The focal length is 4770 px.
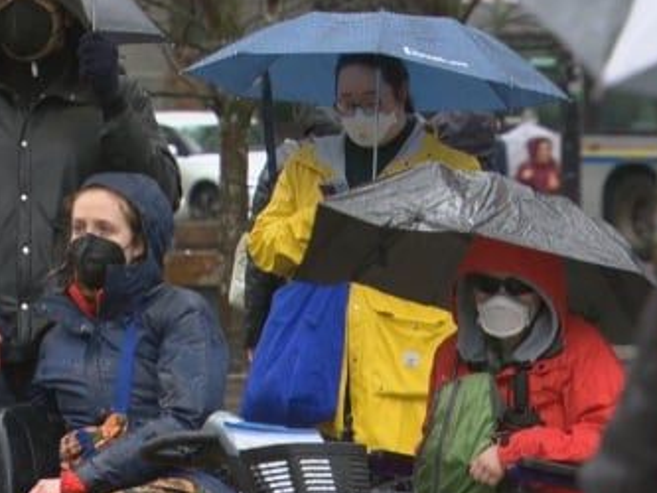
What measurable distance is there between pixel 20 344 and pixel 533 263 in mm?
1881

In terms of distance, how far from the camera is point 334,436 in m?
12.5

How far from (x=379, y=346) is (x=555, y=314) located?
2468 mm

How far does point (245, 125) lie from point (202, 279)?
21.1 ft

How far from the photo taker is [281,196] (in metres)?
13.0

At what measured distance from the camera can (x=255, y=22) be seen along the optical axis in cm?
2876

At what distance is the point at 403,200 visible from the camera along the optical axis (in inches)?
412

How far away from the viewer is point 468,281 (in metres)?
10.2

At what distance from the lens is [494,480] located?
9.81 meters

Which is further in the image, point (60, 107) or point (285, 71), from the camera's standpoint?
point (285, 71)

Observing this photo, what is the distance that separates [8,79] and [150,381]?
1226 mm

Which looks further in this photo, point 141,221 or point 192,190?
point 192,190

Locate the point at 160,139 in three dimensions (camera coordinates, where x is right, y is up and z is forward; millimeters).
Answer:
(-430, 276, 12212)

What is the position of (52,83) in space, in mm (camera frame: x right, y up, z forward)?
(-698, 412, 12046)

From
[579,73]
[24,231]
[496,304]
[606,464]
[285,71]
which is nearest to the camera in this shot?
[606,464]

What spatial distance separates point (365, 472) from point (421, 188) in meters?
0.66

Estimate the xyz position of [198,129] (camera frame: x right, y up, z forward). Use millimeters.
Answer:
(-1456, 1313, 53307)

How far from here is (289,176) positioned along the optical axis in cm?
1308

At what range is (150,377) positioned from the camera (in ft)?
36.6

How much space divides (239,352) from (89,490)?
18.1m

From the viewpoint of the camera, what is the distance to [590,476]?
5.64 meters

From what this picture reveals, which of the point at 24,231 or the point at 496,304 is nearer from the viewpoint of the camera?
the point at 496,304

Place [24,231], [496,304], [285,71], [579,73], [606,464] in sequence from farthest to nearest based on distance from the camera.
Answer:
[579,73] → [285,71] → [24,231] → [496,304] → [606,464]
